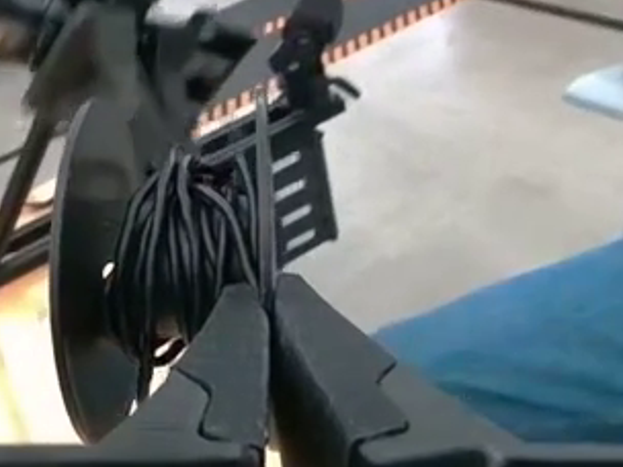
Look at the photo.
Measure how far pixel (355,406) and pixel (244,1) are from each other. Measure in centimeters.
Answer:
Approximately 361.6 cm
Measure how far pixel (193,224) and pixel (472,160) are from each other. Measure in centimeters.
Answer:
Approximately 197.8 cm
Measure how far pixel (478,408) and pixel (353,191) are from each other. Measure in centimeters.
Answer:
Approximately 138.4 cm
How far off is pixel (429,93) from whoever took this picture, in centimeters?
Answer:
Approximately 237.4 cm
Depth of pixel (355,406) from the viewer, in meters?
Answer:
Approximately 0.068 m
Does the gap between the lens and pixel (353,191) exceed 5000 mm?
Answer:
No
